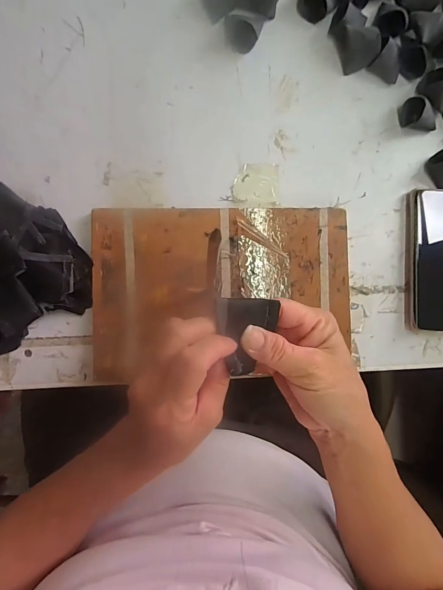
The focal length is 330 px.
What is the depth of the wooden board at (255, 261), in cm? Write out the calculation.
Edges: (93, 295), (350, 295)
Actual size ~ 27.5 cm
Size in pixels = 350 - 93 = 257 px
Depth = focal length * actual size / size in pixels = 330 * 27.5 / 257 = 35.3 cm
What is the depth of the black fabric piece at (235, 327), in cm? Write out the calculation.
Edges: (247, 298), (247, 375)
Actual size ~ 5.4 cm
Size in pixels = 375 - 298 = 77 px
Depth = focal length * actual size / size in pixels = 330 * 5.4 / 77 = 23.1 cm
